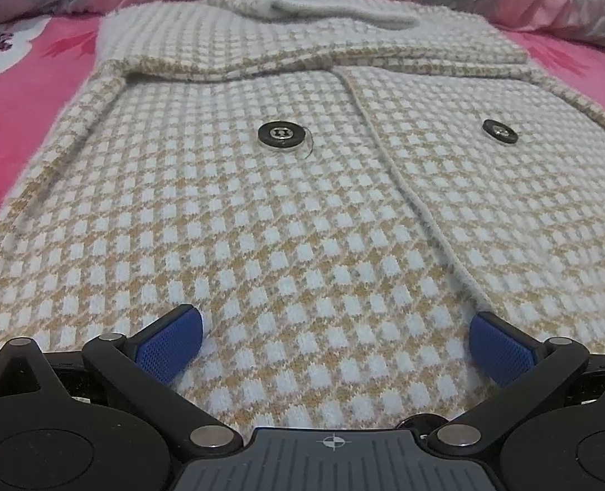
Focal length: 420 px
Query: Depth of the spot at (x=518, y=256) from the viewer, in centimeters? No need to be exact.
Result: 17 cm
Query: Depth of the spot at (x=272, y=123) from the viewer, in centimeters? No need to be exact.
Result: 24 cm
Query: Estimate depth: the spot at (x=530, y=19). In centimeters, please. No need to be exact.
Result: 53 cm
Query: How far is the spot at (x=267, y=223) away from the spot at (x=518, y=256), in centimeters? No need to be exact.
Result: 11 cm
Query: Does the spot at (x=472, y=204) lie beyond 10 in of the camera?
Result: no
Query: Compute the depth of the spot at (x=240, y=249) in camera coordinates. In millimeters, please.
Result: 172 mm
